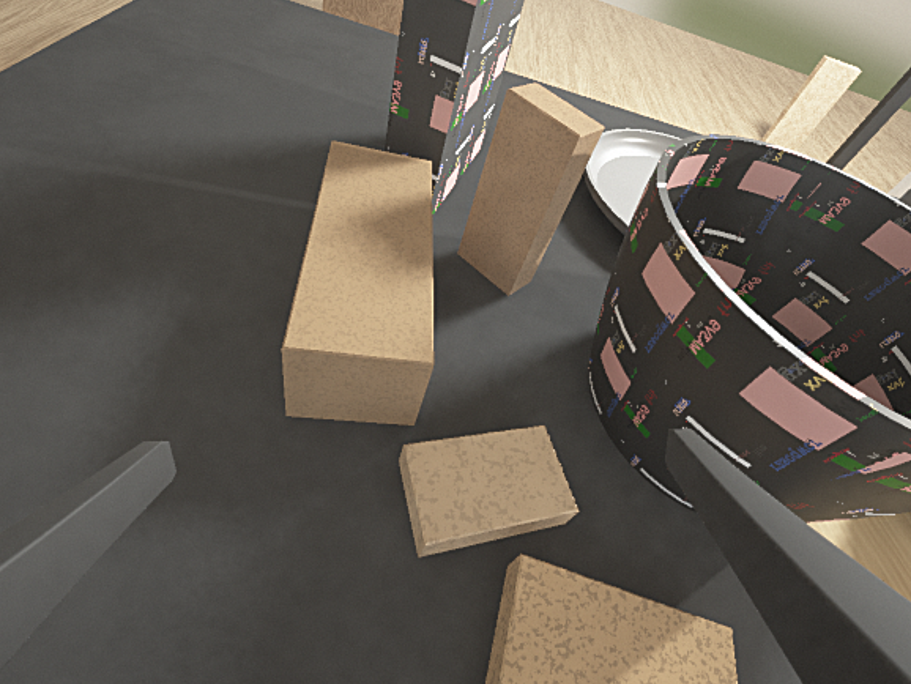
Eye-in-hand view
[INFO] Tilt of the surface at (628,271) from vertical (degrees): 9 degrees
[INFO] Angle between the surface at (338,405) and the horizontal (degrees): 90 degrees
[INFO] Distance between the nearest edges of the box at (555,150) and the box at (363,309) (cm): 2.6 cm
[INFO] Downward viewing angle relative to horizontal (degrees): 49 degrees
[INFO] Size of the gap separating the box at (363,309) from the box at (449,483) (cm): 1.6 cm
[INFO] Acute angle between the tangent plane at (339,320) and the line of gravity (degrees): 90 degrees
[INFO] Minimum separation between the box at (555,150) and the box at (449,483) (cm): 9.9 cm
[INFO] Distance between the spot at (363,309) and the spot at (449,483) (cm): 7.8 cm
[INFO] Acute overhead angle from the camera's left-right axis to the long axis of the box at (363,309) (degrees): 88 degrees
